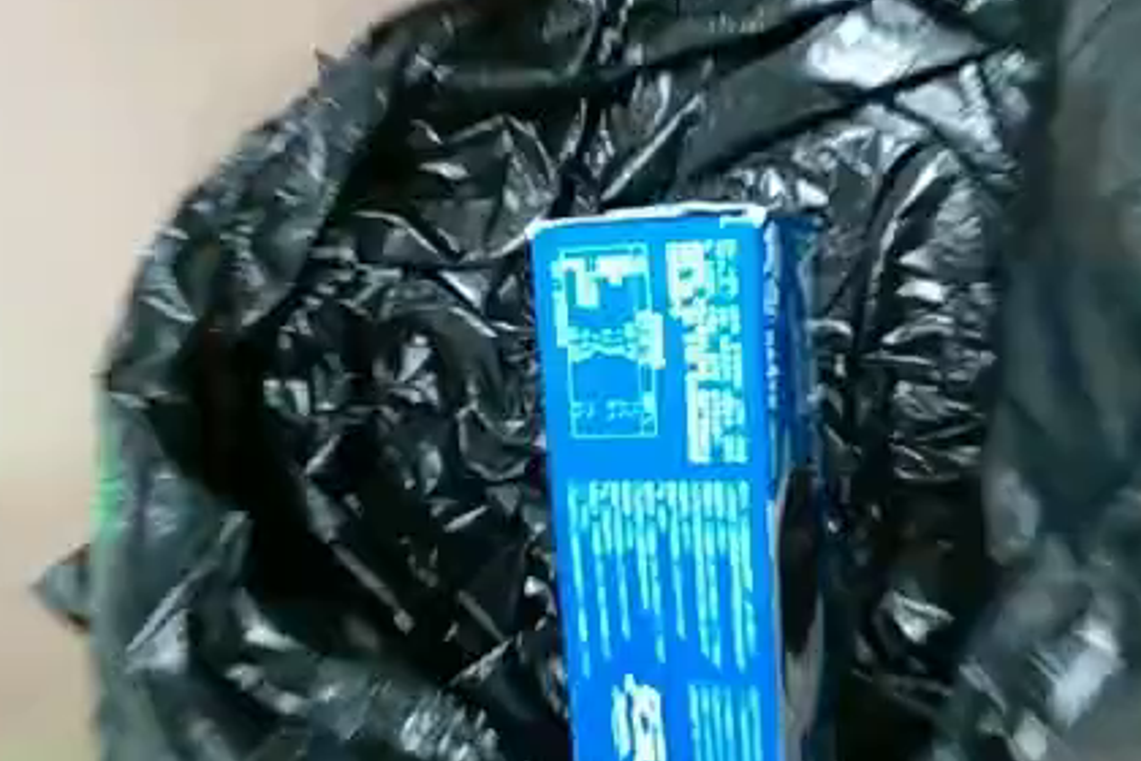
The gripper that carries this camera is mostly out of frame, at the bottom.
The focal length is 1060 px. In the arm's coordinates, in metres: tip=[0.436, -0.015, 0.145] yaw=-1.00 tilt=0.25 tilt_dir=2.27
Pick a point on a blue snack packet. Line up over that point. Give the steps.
Blue snack packet: at (672, 553)
Spot straight below the gripper: (768, 569)
Offset right in the image ≈ -0.022 m
Offset up in the image ≈ 0.002 m
Image right, in the arm's axes = (cos(yaw), sin(yaw)) = (cos(-1.00), sin(-1.00)) = (0.540, -0.841)
Image up, in the arm's axes = (-sin(yaw), cos(yaw)) = (0.841, 0.540)
Move = offset right × image right + offset up × image up = -0.022 × (0.540, -0.841) + 0.002 × (0.841, 0.540) = (-0.010, 0.020) m
Target = tip + move = (0.436, -0.015) + (-0.010, 0.020) = (0.426, 0.005) m
Distance to move = √((-0.010)² + 0.020²) = 0.022 m
Lined up already (within 0.02 m)? 0.022 ≥ 0.02, so no
